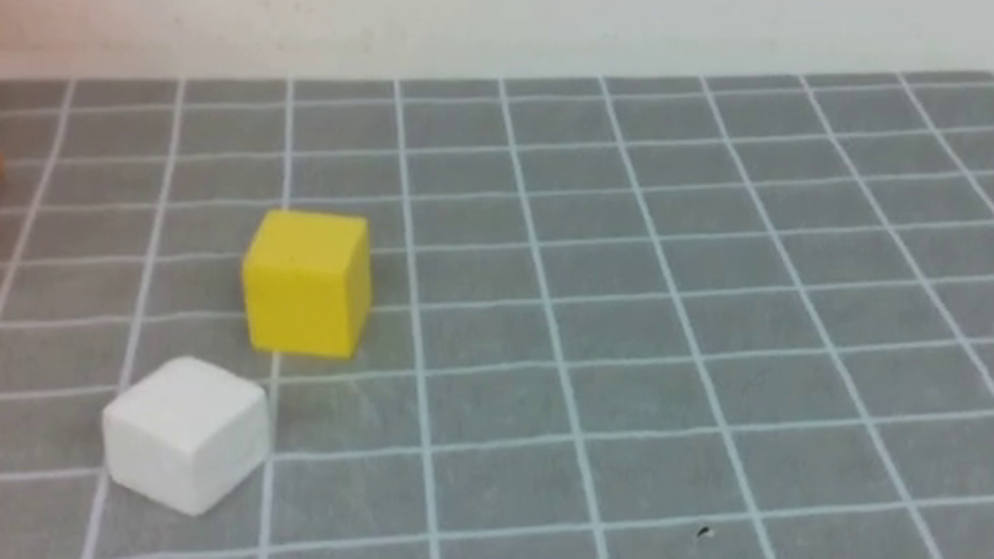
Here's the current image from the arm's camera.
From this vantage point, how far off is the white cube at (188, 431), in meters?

0.38 m

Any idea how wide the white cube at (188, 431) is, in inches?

2 in

